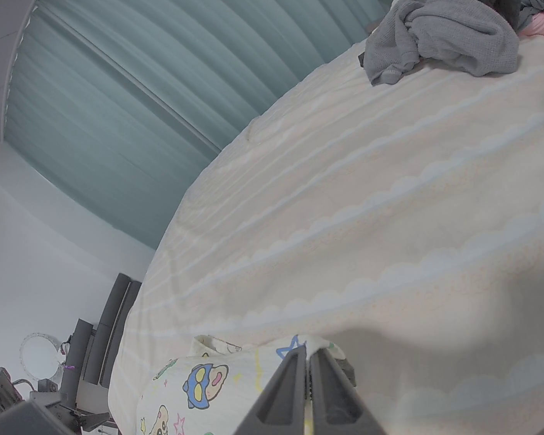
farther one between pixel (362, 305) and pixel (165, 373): pixel (165, 373)
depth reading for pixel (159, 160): 1593 mm
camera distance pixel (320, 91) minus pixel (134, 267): -1580 mm
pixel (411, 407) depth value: 58 mm
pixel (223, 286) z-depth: 262 mm
